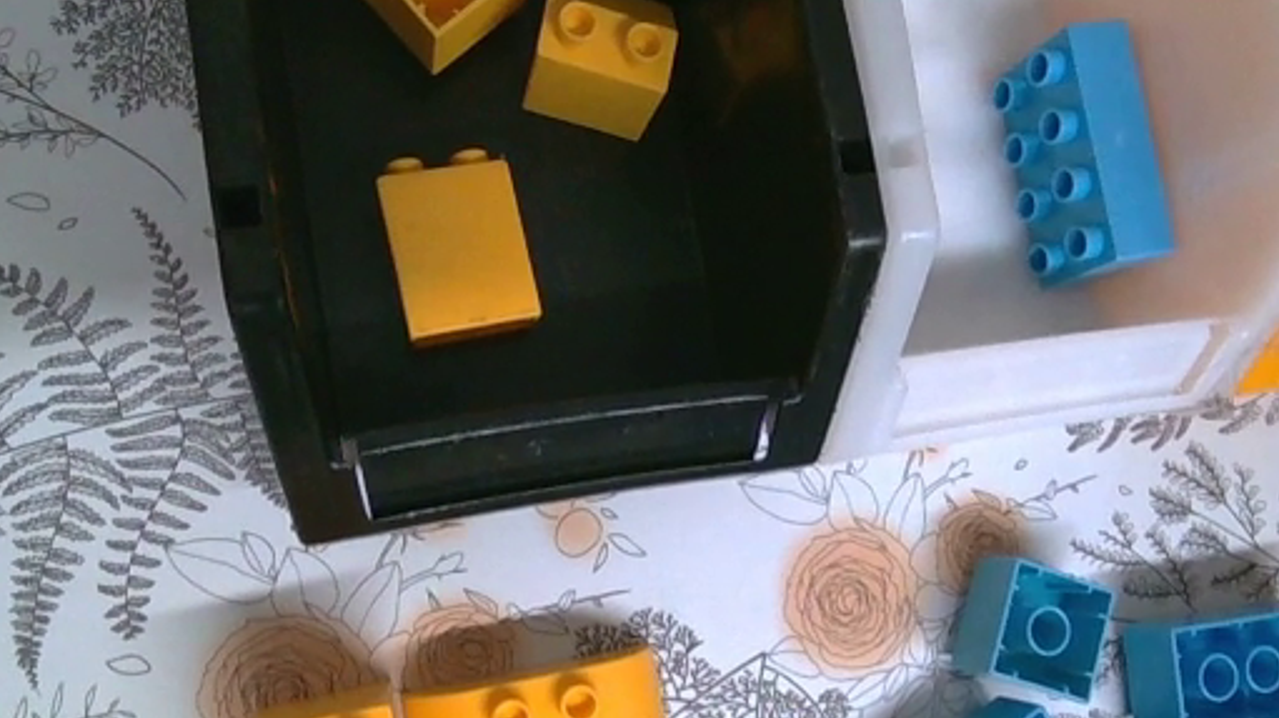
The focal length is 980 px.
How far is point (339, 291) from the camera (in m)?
0.24
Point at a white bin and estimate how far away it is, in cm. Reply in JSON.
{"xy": [1230, 53], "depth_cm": 23.6}
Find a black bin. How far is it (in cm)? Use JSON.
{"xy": [281, 278], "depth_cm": 16.3}
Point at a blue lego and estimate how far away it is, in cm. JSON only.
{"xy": [1080, 148], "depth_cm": 25.8}
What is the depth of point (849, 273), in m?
0.19
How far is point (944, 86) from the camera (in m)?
0.28
